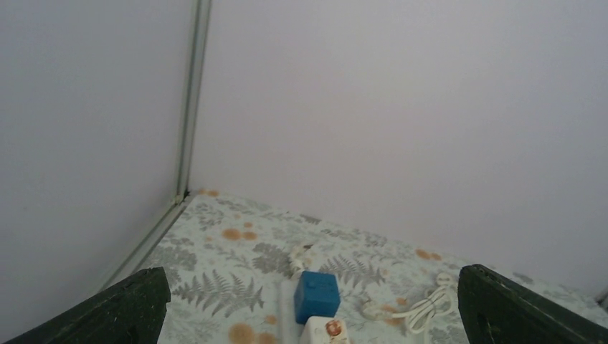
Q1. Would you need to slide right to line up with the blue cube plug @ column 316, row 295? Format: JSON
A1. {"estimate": true}

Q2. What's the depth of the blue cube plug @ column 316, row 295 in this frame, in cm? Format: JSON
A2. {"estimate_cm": 47.7}

